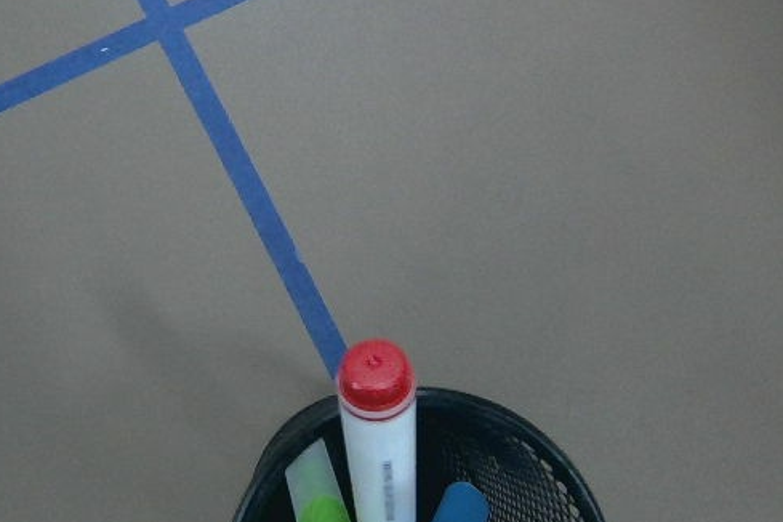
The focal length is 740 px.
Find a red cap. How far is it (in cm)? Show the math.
Pixel: (373, 377)
Edge pixels: (377, 340), (377, 418)
Span in pixels = 418 - 340 = 78 px
True span ≈ 1.5 cm
Depth = focal length · true span / span in pixels = 740 · 1.5 / 78 = 14.2 cm
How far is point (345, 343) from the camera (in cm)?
26.8
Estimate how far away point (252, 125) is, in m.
0.277
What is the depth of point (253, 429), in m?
0.261
